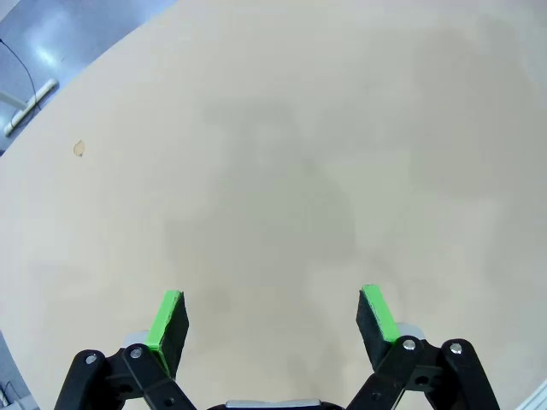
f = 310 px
true distance the spot at pixel (x=326, y=219) to the spot at pixel (x=107, y=55) - 12 in
the spot at pixel (x=338, y=273) camera distance - 10 in
nearer the camera, the spot at pixel (x=41, y=75) or the spot at pixel (x=326, y=219) - the spot at pixel (x=326, y=219)
